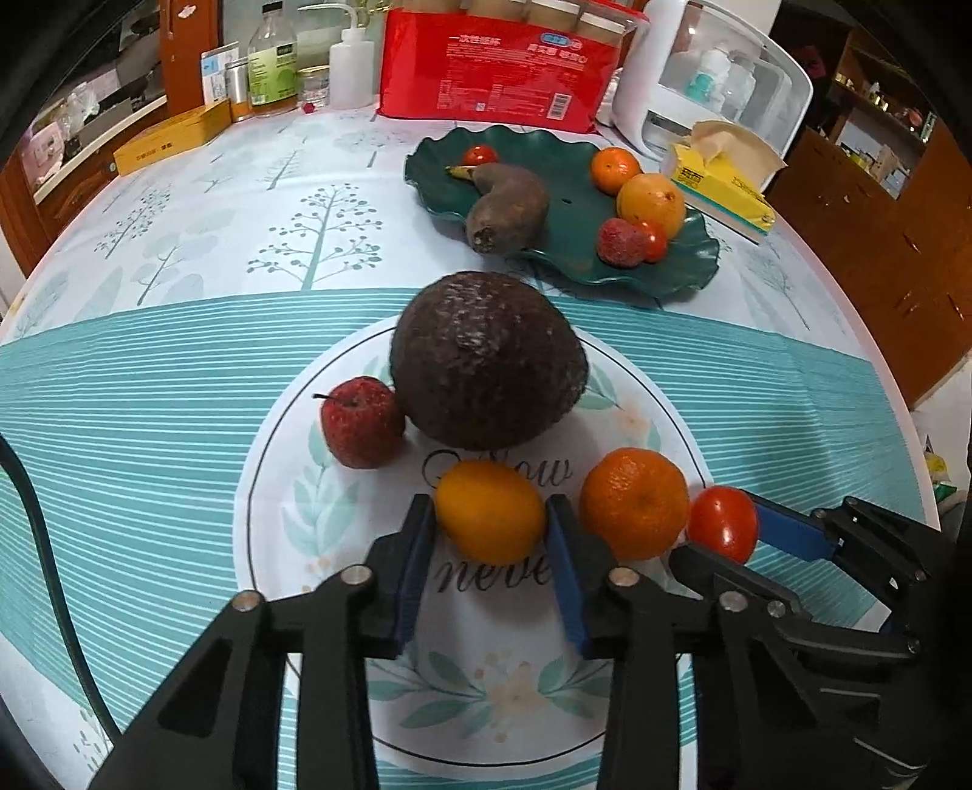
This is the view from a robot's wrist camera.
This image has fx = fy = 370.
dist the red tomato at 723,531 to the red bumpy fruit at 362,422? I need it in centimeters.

Straight line: 14 cm.

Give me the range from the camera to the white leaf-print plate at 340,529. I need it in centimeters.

The depth is 12 cm.

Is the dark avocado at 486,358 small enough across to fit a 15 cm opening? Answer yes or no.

yes

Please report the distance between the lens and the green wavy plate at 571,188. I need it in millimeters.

263 mm from the camera.

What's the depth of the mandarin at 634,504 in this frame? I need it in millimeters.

Maybe 109 mm.

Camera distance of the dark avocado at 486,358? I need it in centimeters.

Somewhere near 11 cm.

